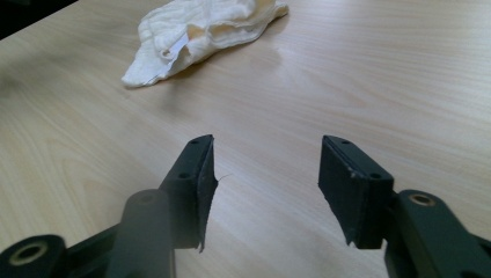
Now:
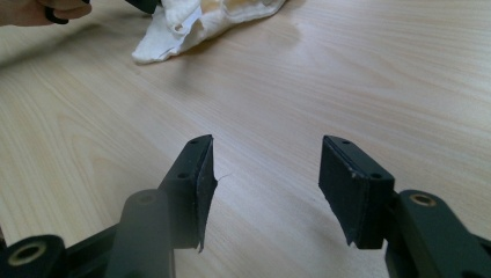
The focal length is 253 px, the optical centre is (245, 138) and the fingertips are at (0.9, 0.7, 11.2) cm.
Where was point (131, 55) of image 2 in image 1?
[121, 80]
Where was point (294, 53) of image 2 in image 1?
[275, 76]
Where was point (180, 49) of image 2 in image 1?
[168, 73]
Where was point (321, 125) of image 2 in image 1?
[301, 143]
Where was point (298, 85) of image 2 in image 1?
[279, 106]
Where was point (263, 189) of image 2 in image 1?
[249, 205]
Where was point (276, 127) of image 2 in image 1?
[260, 147]
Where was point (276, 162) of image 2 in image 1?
[260, 179]
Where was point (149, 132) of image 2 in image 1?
[140, 154]
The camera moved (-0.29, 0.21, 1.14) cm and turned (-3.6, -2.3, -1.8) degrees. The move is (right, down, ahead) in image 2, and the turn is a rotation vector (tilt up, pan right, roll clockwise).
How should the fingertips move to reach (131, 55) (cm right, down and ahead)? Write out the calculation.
Same point in image 1: (121, 80)
Lens distortion: small
Corrected for the turn = (121, 80) rotated by (3.6, 2.3, 1.8) degrees = (134, 61)
Parallax in y = 61 - 55 = 6 px, too small to triangulate
Depth by eye ~ 25.9 cm
Right of the camera = (x - centre x) * depth / focal length = (131 - 245) * 25.9 / 253 = -11.7 cm
Down from the camera = (y - centre y) * depth / focal length = (55 - 138) * 25.9 / 253 = -8.5 cm
Offset = (right, down, depth) - fingertips = (-11.7, -8.5, 25.9) - (0.9, 0.7, 11.2) = (-12.6, -9.2, 14.7) cm
If I closed now, would that point be between the fingertips? no
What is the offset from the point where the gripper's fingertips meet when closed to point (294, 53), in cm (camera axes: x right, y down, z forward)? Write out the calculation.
Same point in image 1: (275, 76)
Lens distortion: small
Corrected for the turn = (275, 76) rotated by (3.6, 2.3, 1.8) degrees = (288, 60)
Parallax in y = 60 - 53 = 7 px, too small to triangulate
Depth by eye ~ 21.3 cm
Right of the camera = (x - centre x) * depth / focal length = (294 - 245) * 21.3 / 253 = 4.1 cm
Down from the camera = (y - centre y) * depth / focal length = (53 - 138) * 21.3 / 253 = -7.2 cm
Offset = (right, down, depth) - fingertips = (4.1, -7.2, 21.3) - (0.9, 0.7, 11.2) = (3.2, -7.9, 10.1) cm
If I closed now, would that point be between the fingertips? no
